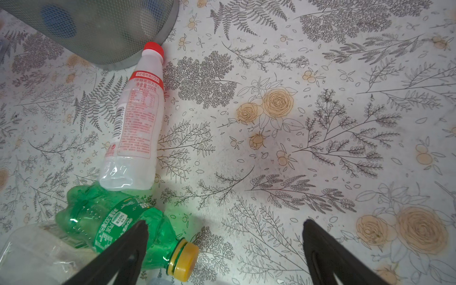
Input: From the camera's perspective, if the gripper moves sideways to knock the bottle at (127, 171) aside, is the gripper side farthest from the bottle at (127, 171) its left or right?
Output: right
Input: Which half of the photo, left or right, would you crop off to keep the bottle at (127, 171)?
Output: right
